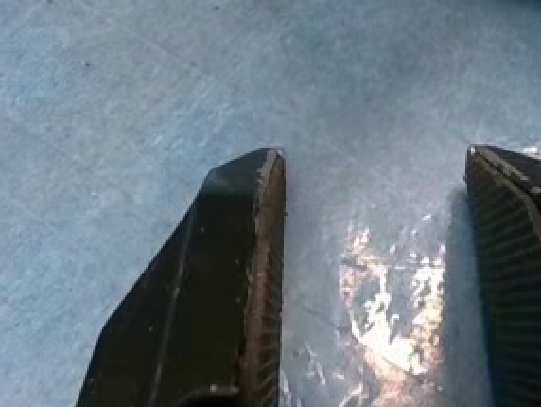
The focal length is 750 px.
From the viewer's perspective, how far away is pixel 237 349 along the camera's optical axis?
0.206 feet

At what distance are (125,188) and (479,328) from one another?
0.170ft

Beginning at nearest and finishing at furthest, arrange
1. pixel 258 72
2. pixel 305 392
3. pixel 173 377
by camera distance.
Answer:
1. pixel 173 377
2. pixel 305 392
3. pixel 258 72

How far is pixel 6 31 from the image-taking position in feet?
0.402

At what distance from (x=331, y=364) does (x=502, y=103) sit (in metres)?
0.049

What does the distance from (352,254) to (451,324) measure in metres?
0.016

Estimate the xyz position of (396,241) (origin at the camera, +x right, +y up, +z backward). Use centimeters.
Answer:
(1.7, -0.5, -10.3)

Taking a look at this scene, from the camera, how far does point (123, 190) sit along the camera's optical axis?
4.22 inches

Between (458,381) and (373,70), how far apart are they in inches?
1.95

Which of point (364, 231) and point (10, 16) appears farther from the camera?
point (10, 16)

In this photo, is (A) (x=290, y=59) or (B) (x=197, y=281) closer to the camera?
(B) (x=197, y=281)

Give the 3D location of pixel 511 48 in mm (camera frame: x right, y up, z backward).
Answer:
(40, 26, -120)

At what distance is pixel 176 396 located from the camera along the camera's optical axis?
6.1 centimetres

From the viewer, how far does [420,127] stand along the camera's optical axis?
11.2 cm

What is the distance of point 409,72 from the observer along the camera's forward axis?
11.7cm

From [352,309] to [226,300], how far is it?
3.5 cm

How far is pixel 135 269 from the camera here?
10.1 cm

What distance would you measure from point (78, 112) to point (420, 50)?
0.055 meters

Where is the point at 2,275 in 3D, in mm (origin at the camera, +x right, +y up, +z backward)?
(-35, -9, -101)

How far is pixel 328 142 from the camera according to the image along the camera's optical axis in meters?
0.111

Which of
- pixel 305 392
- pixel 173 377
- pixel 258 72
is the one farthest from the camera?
pixel 258 72

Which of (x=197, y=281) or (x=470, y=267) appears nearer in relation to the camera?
(x=197, y=281)

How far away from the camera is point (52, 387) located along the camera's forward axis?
94mm
